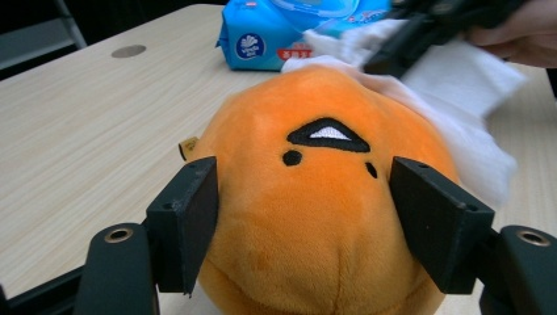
Q1. Tell me how far into the scene the plush toy near 315,261 sits, measured from the camera.
(A) 5.9 inches
(B) 11.6 inches
(C) 3.0 inches
A1. (C)

Q2. In terms of depth, which comes first from the camera: point 448,106 or point 514,197?
(A) point 514,197
(B) point 448,106
A2. (B)

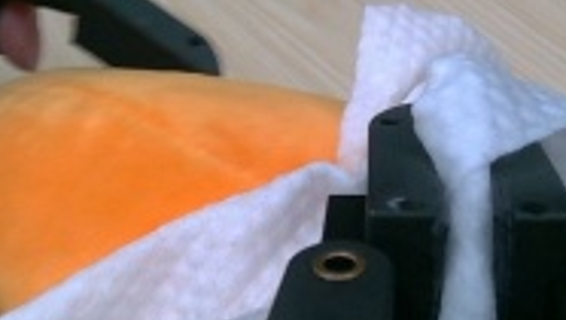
Q3. Tell me how far into the scene the bunched white tissue near 445,96 sits, measured from the camera.
(A) 3.7 inches
(B) 1.7 inches
A3. (A)

Q4. In terms of depth, which comes first from the camera: point 512,281 or point 269,220?
(A) point 512,281
(B) point 269,220
A4. (A)

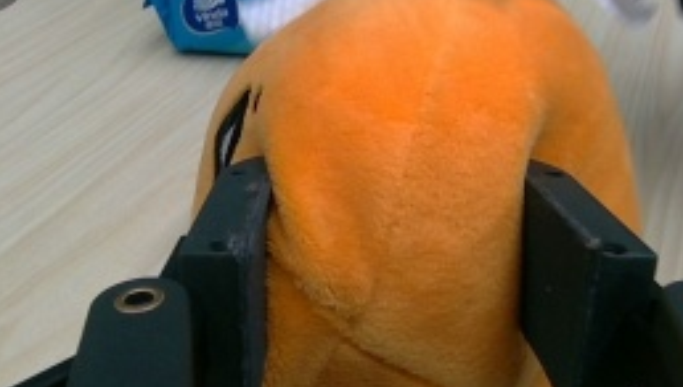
Q5. Tell me how far into the scene point 14,298 sits, measured from the camera.
(A) 14.9 inches
(B) 8.4 inches
A5. (B)

Q6. In terms of depth, which comes first from the camera: point 679,229 or point 252,255?
(A) point 252,255
(B) point 679,229
A6. (A)

